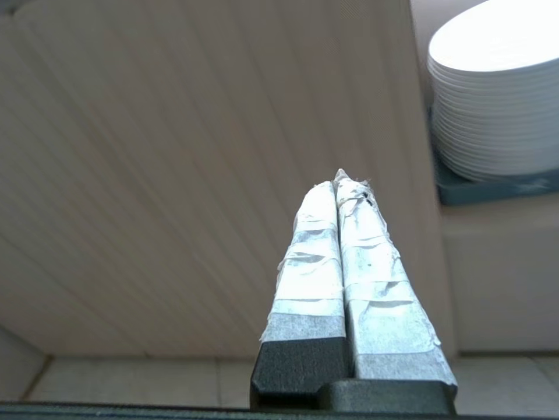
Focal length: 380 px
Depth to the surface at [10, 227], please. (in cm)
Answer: 75.8 centimetres
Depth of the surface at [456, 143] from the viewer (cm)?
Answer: 58.4 centimetres
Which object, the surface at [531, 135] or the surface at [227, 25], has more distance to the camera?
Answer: the surface at [531, 135]
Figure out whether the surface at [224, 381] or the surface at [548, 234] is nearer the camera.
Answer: the surface at [548, 234]
